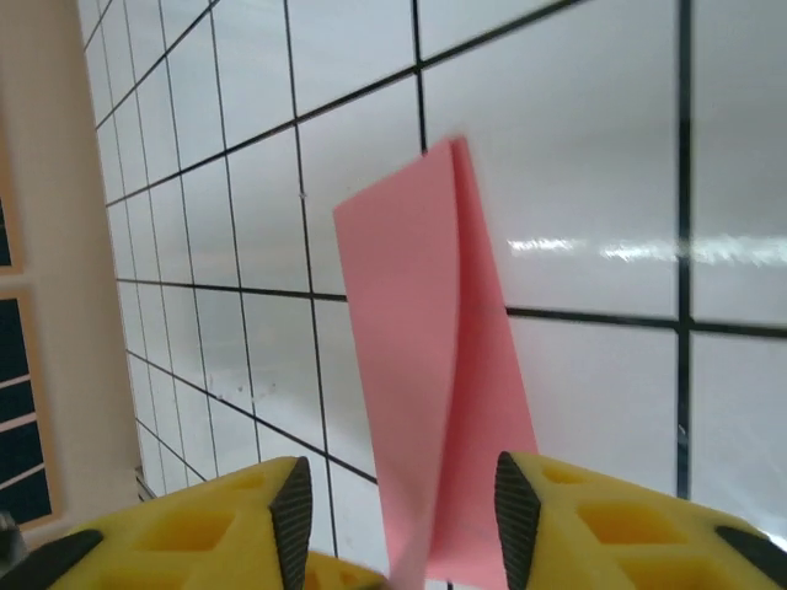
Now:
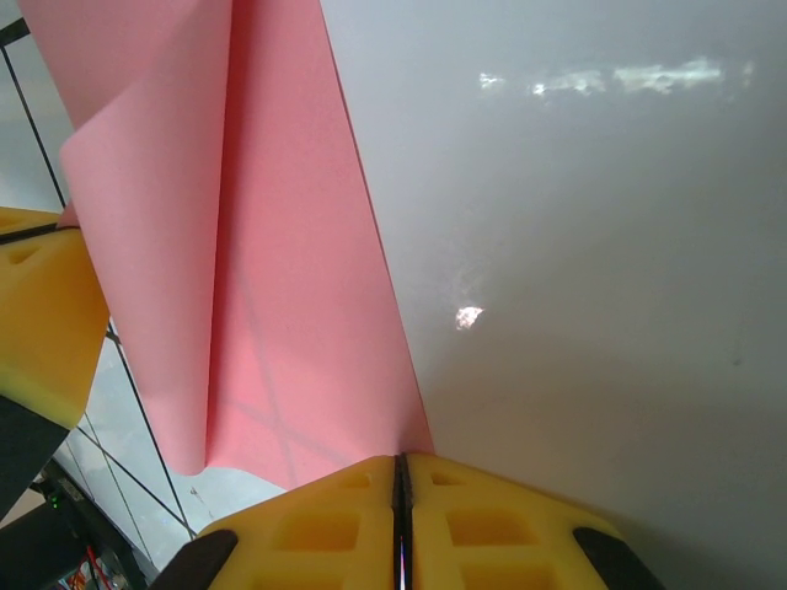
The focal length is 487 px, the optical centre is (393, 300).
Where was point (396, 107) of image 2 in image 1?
[529, 385]
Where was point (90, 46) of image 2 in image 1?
[378, 319]
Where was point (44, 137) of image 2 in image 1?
[322, 342]
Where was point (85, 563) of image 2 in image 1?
out of view
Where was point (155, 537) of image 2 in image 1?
out of view
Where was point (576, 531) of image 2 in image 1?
on the gripper
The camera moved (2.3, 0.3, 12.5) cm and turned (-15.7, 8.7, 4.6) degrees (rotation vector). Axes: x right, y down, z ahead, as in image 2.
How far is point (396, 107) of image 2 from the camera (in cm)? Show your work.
Match in image 1: (529, 385)
Lens distortion: small
With the camera's turn undone = (529, 385) rotated by (15.7, -8.7, -4.6) degrees = (452, 242)
Shift in y = 242 − 107 = 135 px
Pixels from centre = 242 − 300 = -58 px
Depth = (focal length × move down − pixels from centre × move ahead) ÷ shift = (487 × 0.3 − (-58) × 12.5) ÷ 135 = (146.1 − (-725)) ÷ 135 = 871.1 ÷ 135 = 6.5 cm
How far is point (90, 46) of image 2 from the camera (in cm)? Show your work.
Match in image 1: (378, 319)
Lens distortion: small
With the camera's turn undone = (378, 319) rotated by (15.7, -8.7, -4.6) degrees = (297, 187)
Shift in x = 297 − 90 = 207 px
Pixels from centre = 297 − 393 = -96 px
Depth = (focal length × move right − pixels from centre × move ahead) ÷ shift = (487 × 2.3 − (-96) × 12.5) ÷ 207 = (1120.1 − (-1200)) ÷ 207 = 2320.1 ÷ 207 = 11.2 cm
